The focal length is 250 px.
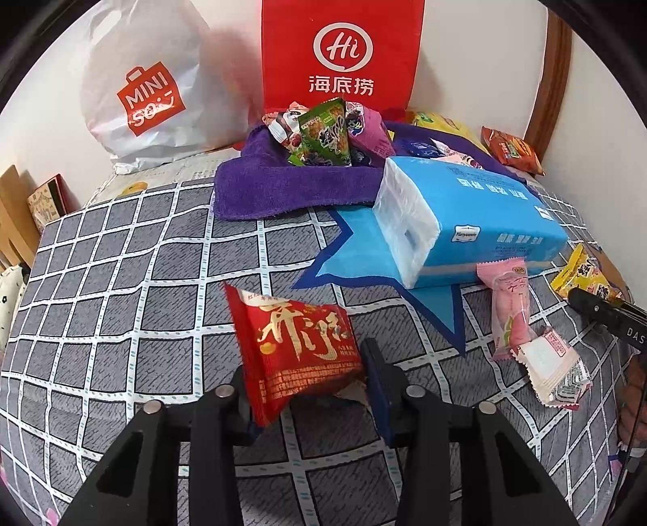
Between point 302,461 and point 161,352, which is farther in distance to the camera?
point 161,352

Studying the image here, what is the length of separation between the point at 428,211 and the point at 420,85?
45.2 centimetres

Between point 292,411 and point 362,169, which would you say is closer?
point 292,411

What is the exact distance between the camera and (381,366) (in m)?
0.089

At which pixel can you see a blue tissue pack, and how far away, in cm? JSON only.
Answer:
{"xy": [477, 219], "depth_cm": 11.6}

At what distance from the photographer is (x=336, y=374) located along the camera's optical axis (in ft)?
0.288

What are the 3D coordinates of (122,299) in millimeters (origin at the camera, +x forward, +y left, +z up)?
(134, 137, -13)

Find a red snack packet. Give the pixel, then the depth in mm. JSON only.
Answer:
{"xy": [295, 344], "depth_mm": 88}

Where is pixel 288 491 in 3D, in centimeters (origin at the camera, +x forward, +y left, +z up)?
(7.4, 1.2, -8.5)

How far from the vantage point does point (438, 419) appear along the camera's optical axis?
0.060 meters

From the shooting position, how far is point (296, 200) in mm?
180

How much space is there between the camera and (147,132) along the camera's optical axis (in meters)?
0.237

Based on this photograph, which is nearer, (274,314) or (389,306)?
(274,314)

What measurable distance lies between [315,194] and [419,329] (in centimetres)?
12.1

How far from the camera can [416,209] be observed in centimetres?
13.2

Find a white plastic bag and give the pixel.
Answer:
(149, 93)

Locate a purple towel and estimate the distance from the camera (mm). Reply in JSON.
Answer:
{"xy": [275, 182], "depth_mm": 172}

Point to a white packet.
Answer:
(554, 368)

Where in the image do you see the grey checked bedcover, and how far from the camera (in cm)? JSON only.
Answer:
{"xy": [121, 308], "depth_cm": 13.0}

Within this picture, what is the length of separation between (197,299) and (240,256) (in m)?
0.043

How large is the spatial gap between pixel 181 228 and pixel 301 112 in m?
0.188

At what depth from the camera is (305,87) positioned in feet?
0.909

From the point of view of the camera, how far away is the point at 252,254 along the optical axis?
16.5 cm
